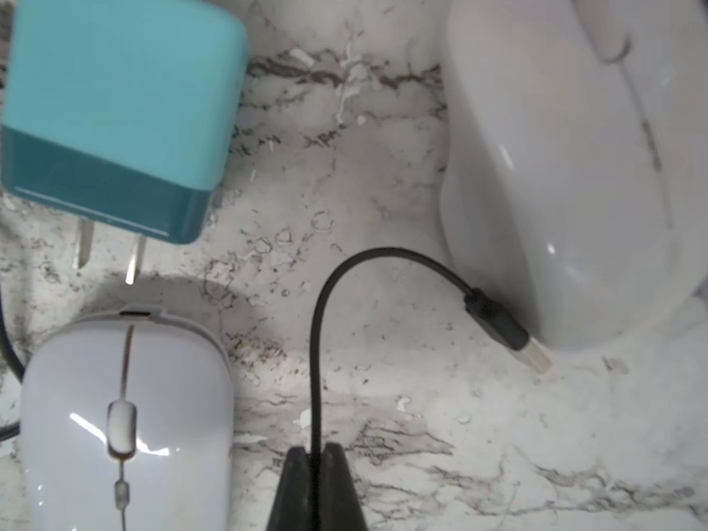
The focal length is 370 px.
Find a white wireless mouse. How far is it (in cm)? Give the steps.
Location: (128, 387)
Endpoints: (21, 449), (230, 449)
Size in pixels = 230 - 21 = 209 px
Real size ~ 5.5 cm
Depth = focal length * real size / size in pixels = 370 * 5.5 / 209 = 9.7 cm
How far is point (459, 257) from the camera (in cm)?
11.5
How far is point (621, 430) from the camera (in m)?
0.15
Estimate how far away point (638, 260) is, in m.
0.09
